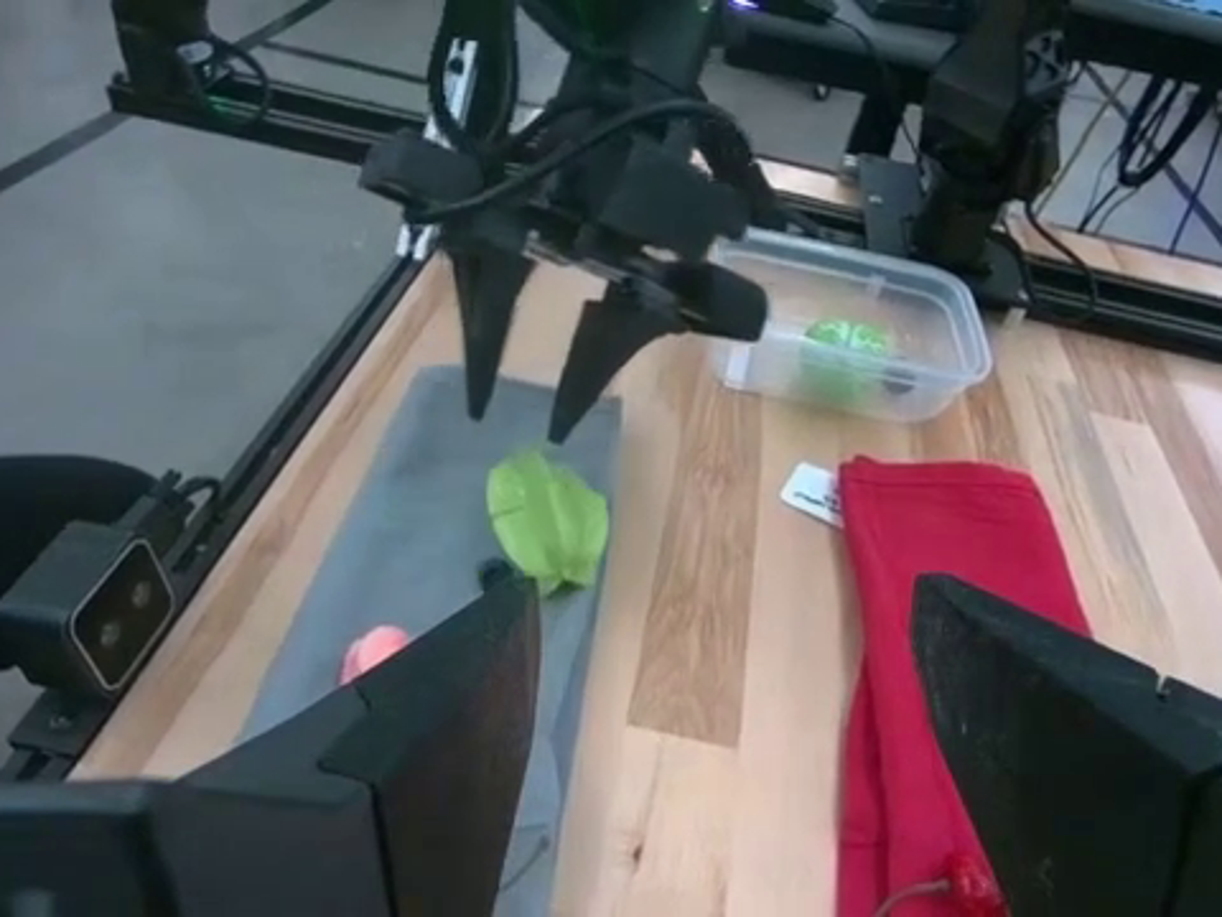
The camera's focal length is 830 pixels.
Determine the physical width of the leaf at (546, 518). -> The leaf at (546, 518): about 6.7 centimetres.
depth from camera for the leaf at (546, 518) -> The depth is 35.7 centimetres.
